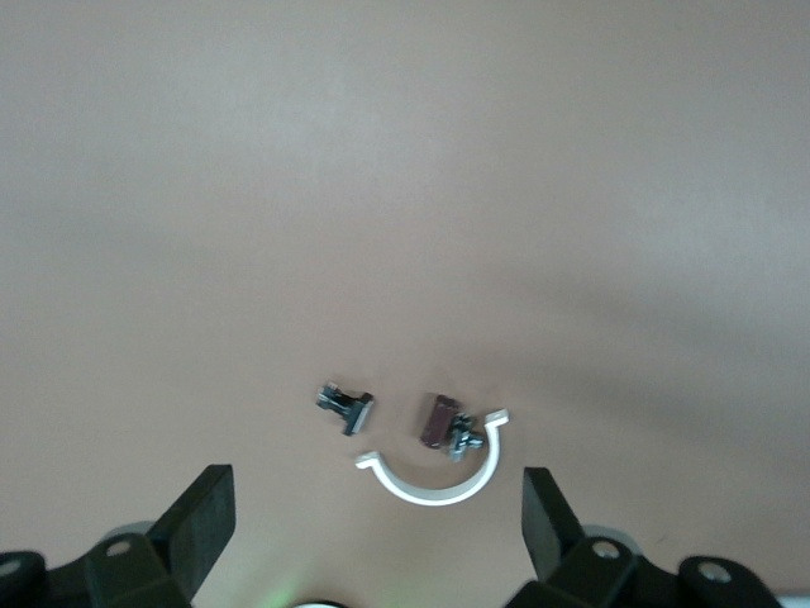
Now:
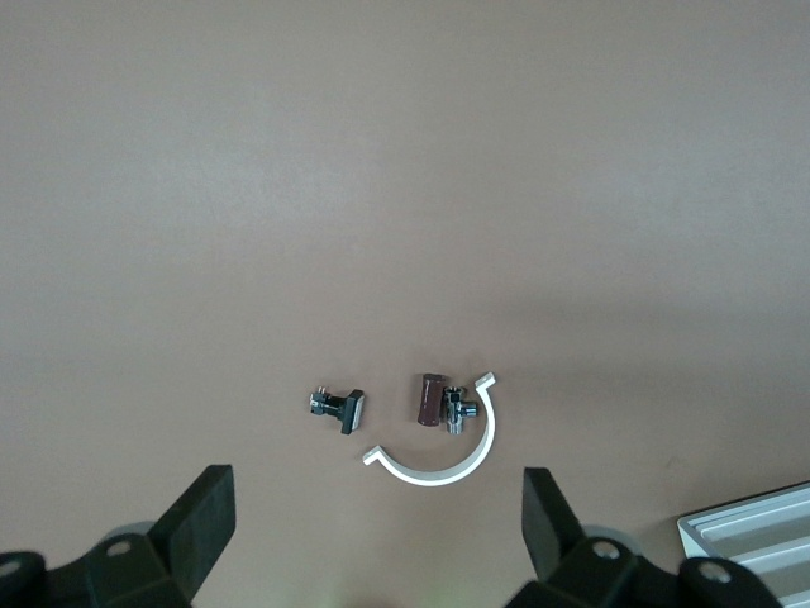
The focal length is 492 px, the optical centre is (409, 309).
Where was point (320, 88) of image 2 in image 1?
[400, 78]
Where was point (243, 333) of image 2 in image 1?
[266, 312]
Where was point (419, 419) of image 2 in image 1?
[422, 438]
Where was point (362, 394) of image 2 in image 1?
[371, 399]
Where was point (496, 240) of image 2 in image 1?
[545, 278]
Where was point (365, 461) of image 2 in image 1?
[359, 464]
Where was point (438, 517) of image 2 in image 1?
[418, 533]
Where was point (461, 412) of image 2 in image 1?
[465, 441]
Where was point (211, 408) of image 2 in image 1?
[220, 377]
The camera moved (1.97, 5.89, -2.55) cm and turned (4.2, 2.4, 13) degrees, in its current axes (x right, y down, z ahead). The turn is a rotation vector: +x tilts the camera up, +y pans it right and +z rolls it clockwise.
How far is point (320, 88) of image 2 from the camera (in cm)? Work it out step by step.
Same point in image 1: (400, 78)
Lens distortion: small
With the camera's turn undone = (400, 78) rotated by (-4.2, -2.4, -13) degrees = (334, 130)
Disparity in y = 130 − 88 = 42 px
Pixels from centre = 130 − 309 = -179 px
Depth = (focal length × move down − pixels from centre × move ahead) / disparity = (492 × 5.89 − (-179) × (-2.55)) / 42 = (2897.88 − 456.45) / 42 = 2441.43 / 42 = 58.1 cm
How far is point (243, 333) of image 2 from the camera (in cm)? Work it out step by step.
Same point in image 1: (266, 312)
Lens distortion: small
With the camera's turn undone = (266, 312) rotated by (-4.2, -2.4, -13) degrees = (251, 383)
Disparity in y = 383 − 333 = 50 px
Pixels from centre = 383 − 309 = 74 px
Depth = (focal length × move down − pixels from centre × move ahead) / disparity = (492 × 5.89 − 74 × (-2.55)) / 50 = (2897.88 − (-188.7)) / 50 = 3086.58 / 50 = 61.7 cm
